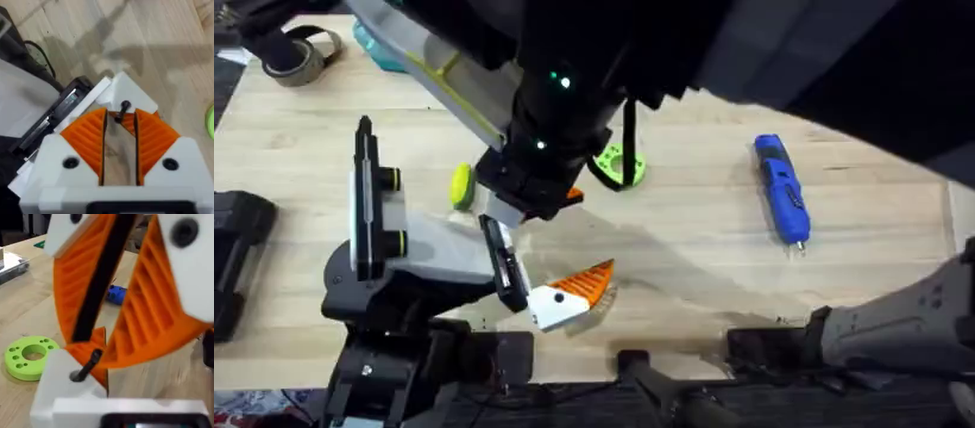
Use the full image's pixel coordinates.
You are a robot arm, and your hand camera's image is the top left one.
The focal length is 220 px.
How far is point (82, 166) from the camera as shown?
0.371 feet

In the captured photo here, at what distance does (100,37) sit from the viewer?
37.1cm

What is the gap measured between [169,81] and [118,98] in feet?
0.628

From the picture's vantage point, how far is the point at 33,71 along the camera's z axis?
8.36 inches

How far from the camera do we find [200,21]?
0.344m

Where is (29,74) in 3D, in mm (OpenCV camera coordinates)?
(-63, -26, 179)

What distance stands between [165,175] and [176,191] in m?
0.011

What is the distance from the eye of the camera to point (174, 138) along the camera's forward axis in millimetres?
136

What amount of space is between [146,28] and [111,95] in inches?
7.85

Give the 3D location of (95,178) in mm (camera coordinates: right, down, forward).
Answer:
(-6, 35, 106)

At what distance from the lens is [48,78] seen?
0.221m

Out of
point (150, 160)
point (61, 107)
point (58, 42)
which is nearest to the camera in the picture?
point (150, 160)

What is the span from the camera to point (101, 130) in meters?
0.149

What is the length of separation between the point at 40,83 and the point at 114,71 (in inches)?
8.31

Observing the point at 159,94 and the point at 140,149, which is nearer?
the point at 140,149

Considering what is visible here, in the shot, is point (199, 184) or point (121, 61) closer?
point (199, 184)

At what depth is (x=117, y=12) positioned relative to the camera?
1.174 ft

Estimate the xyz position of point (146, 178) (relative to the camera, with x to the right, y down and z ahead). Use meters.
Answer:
(0.019, 0.035, 0.106)

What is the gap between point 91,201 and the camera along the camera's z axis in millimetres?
94

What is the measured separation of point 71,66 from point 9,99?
23.6cm

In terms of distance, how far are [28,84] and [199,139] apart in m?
0.326

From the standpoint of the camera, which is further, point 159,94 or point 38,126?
point 159,94

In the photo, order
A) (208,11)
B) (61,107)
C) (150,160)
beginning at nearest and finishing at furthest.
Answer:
1. (150,160)
2. (61,107)
3. (208,11)
